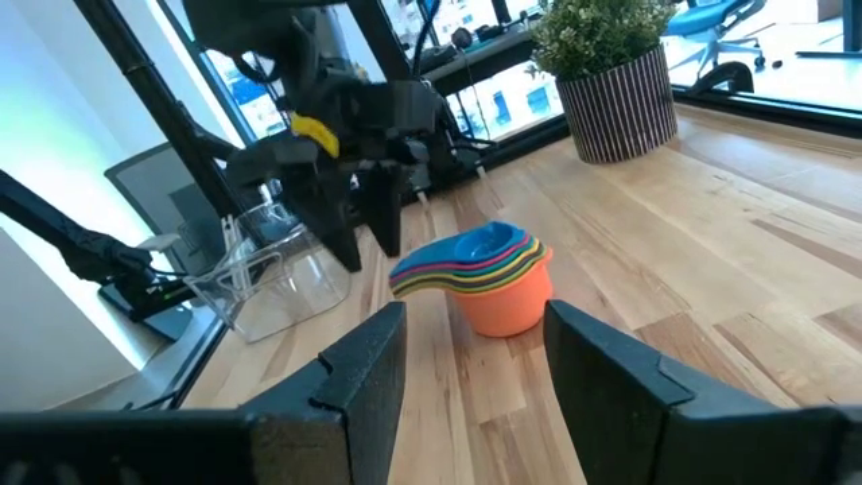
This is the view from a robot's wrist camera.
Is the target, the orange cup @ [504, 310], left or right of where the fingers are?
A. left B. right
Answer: B.
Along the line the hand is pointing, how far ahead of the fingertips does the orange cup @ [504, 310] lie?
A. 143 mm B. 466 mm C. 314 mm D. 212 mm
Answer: D.
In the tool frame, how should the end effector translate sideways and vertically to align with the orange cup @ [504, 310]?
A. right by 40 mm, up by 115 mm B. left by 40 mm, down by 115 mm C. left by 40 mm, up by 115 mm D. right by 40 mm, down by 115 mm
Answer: D.
